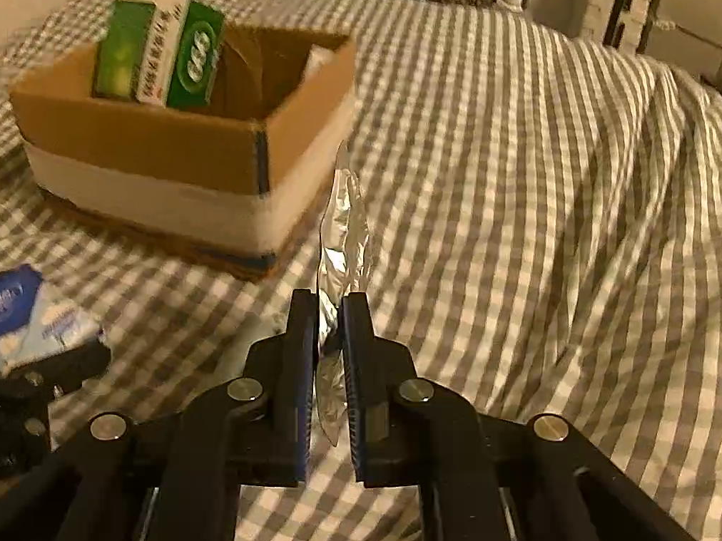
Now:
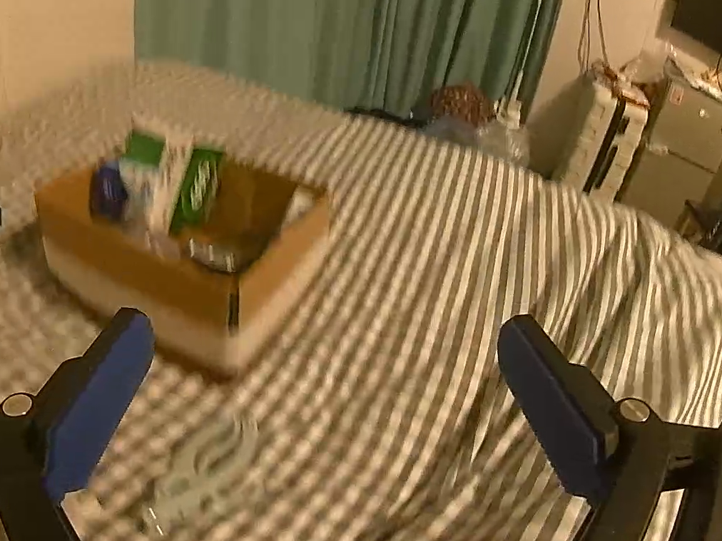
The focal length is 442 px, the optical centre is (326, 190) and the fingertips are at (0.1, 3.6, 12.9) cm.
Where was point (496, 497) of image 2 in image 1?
[610, 367]
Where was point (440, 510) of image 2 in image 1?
[550, 392]
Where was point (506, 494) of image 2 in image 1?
[622, 361]
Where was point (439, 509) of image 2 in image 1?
[549, 391]
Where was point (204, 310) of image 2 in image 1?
[225, 180]
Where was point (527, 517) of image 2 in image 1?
[661, 382]
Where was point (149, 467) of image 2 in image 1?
[181, 398]
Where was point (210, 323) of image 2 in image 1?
[235, 195]
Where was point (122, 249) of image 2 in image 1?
[122, 115]
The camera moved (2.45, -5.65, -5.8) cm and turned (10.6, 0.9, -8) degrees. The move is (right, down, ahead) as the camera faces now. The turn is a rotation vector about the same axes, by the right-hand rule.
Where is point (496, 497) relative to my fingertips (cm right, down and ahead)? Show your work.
Same point in image 1: (610, 367)
Lens distortion: too large to triangulate
Estimated depth ≈ 23.7 cm
Right of the camera ≈ 11.9 cm
Down from the camera ≈ 21.6 cm
Offset = (right, down, depth) - fingertips = (11.9, 21.6, 23.7) - (0.1, 3.6, 12.9) = (11.8, 18.0, 10.8) cm
Between the fingers? no
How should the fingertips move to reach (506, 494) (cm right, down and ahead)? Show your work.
Same point in image 1: (622, 361)
Lens distortion: too large to triangulate
Estimated depth ≈ 23.4 cm
Right of the camera ≈ 12.5 cm
Down from the camera ≈ 21.1 cm
Offset = (right, down, depth) - fingertips = (12.5, 21.1, 23.4) - (0.1, 3.6, 12.9) = (12.4, 17.5, 10.5) cm
Between the fingers? no
